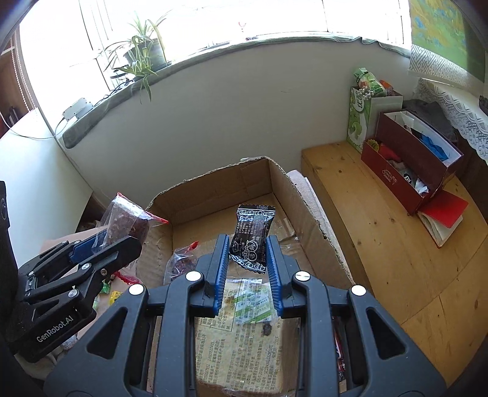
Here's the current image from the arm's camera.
**Question:** the small black wrapper at (248, 247) how wide
Give it in centimetres.
**Answer:** Best guess: 2.1 cm.

**Question:** Of the small black wrapper at (248, 247) and the box at (363, 112), which sits deeper in the scene?
**Answer:** The box is farther.

